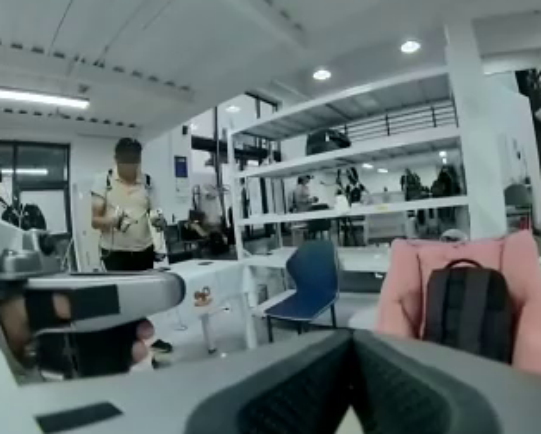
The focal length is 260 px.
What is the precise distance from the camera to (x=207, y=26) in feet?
7.40

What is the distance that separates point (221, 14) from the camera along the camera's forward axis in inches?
82.27

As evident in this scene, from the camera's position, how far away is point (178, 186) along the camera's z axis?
5.56 metres

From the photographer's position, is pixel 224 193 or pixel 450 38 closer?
pixel 450 38

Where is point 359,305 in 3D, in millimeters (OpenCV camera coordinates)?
(732, 785, 2107)

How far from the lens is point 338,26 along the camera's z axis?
7.062 ft

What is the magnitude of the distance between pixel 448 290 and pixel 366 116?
185.8 centimetres

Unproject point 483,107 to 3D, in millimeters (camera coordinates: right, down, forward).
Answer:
(1524, -825, 1385)

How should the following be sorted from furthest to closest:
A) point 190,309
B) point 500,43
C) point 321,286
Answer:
point 500,43 > point 321,286 > point 190,309

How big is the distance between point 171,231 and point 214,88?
2.71 m

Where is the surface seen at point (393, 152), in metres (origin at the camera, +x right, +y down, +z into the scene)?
(0.929, -0.503, 1.801)

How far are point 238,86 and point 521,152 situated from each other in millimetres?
4183

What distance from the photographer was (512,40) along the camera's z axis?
3.75 m

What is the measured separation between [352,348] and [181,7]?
2.75 metres

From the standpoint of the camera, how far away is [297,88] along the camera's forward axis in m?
6.22

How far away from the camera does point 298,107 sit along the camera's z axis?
6.332ft

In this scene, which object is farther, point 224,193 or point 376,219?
point 224,193

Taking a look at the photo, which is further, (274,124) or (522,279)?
(274,124)

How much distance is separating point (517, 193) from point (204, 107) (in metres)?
4.36

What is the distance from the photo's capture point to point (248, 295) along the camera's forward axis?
5.820ft

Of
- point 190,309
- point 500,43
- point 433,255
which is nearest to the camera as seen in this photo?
point 433,255

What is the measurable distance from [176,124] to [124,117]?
101.5 cm

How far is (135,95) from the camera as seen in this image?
356.0 cm
